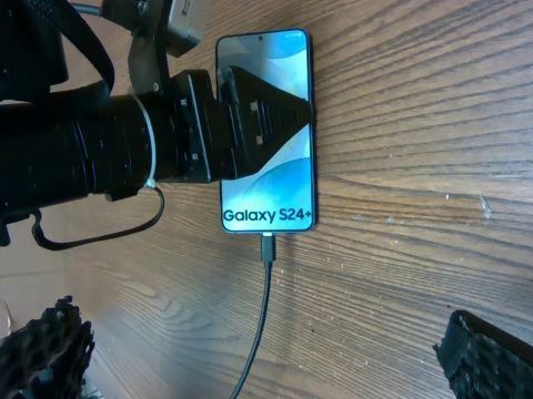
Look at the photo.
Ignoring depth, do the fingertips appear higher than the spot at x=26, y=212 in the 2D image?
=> No.
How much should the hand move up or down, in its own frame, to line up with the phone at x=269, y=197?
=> 47 millimetres down.
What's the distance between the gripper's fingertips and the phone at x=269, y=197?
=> 193 millimetres.
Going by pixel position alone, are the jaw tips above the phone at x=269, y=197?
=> No.
